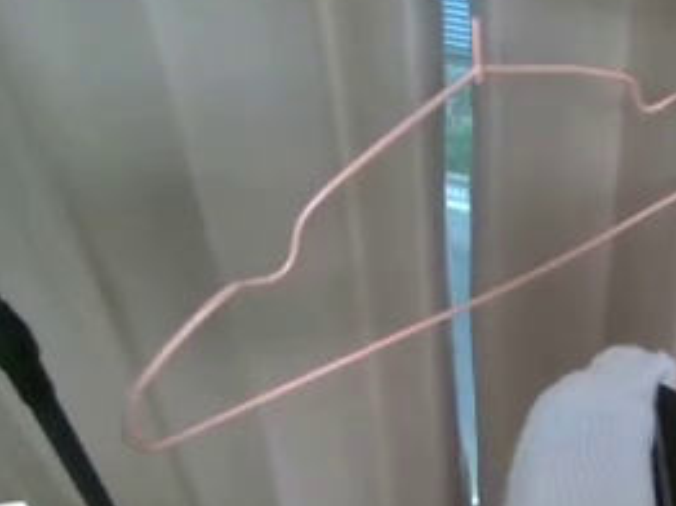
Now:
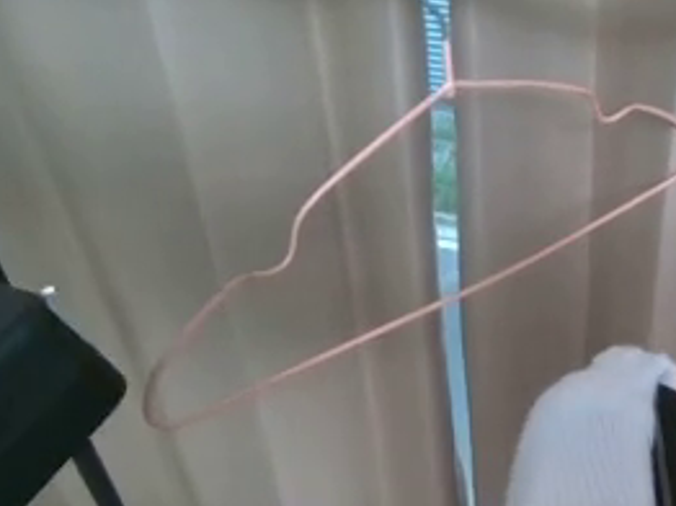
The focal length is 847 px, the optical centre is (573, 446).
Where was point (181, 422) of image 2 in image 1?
[173, 404]
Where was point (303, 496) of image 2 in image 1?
[299, 485]
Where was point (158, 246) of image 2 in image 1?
[148, 222]
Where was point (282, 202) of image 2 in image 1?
[282, 181]
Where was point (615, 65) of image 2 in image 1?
[652, 48]
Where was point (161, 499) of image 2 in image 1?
[151, 479]
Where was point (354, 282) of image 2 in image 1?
[358, 267]
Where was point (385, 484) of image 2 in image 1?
[386, 473]
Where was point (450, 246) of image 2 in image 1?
[463, 235]
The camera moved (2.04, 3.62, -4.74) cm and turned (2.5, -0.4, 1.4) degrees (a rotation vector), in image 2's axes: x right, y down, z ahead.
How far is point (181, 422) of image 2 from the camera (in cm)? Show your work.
Match in image 1: (173, 404)
Lens distortion: small
With the camera's turn undone = (173, 404) rotated by (-2.5, 0.4, -1.4) degrees = (180, 451)
Parallax in y = 451 − 422 = 29 px
Pixels from centre = 451 − 446 = 5 px
Depth = (focal length × move down − pixels from centre × move ahead) / parallax = (847 × 3.62 − 5 × (-4.74)) / 29 = (3066.14 − (-23.7)) / 29 = 3089.84 / 29 = 106.5 cm
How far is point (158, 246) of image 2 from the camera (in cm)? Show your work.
Match in image 1: (148, 222)
Lens distortion: small
With the camera's turn undone = (148, 222) rotated by (-2.5, 0.4, -1.4) degrees = (155, 272)
Parallax in y = 272 − 246 = 26 px
Pixels from centre = 272 − 446 = -174 px
Depth = (focal length × move down − pixels from centre × move ahead) / parallax = (847 × 3.62 − (-174) × (-4.74)) / 26 = (3066.14 − 824.76) / 26 = 2241.38 / 26 = 86.2 cm
